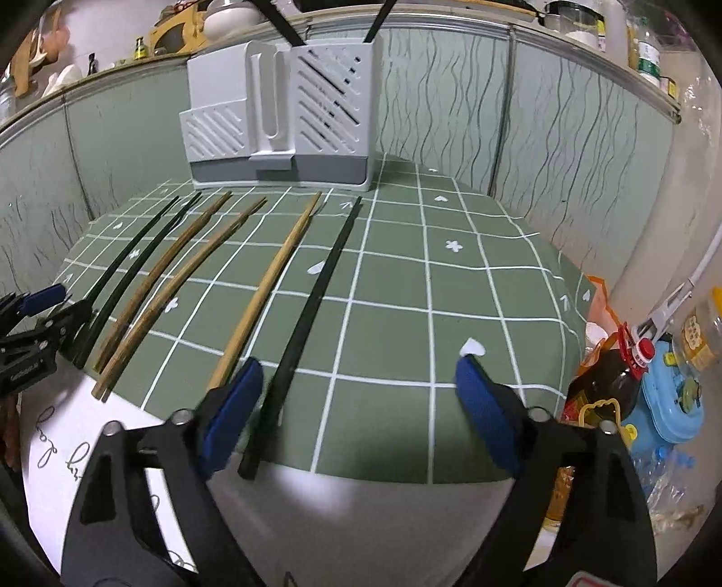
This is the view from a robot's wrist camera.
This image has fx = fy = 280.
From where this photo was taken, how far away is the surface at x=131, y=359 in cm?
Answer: Around 12.5 centimeters.
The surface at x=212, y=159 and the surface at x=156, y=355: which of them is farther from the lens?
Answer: The surface at x=212, y=159 is further.
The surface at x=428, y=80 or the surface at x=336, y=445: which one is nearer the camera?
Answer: the surface at x=336, y=445
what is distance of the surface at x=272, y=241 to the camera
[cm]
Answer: Looks like 21.3 centimeters.
